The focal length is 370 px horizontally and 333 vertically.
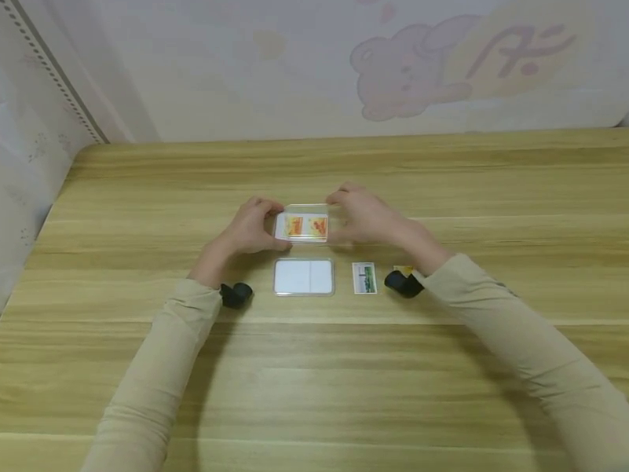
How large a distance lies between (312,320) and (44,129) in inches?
19.61

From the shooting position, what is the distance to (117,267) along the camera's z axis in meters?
0.507

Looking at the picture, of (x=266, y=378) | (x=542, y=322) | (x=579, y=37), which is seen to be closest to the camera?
(x=542, y=322)

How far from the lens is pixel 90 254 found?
0.519 meters

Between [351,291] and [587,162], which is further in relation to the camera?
[587,162]

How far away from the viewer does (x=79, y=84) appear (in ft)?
1.651

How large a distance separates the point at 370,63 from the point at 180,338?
439 mm

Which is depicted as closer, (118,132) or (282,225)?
(282,225)

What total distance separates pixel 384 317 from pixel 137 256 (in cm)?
35.7

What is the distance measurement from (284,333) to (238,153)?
1.103 feet

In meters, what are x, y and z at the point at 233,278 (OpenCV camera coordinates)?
(-0.111, 0.065, 0.500)

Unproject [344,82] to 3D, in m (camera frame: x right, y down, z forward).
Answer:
(0.042, -0.239, 0.508)

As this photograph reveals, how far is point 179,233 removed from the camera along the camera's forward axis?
0.542m

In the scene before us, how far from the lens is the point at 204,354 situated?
45.5cm

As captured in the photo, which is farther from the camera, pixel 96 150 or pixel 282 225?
pixel 96 150

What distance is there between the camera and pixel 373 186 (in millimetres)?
584

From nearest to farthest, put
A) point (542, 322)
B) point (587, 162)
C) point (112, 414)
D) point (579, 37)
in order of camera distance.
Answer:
point (112, 414), point (542, 322), point (579, 37), point (587, 162)

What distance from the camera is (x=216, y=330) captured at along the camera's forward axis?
464 millimetres

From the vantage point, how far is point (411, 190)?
0.581 meters

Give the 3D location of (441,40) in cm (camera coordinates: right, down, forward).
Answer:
(15.9, -27.3, 46.4)

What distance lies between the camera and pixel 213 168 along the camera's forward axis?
0.595 metres

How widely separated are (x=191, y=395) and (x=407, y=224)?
334 millimetres

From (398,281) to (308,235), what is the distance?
148mm
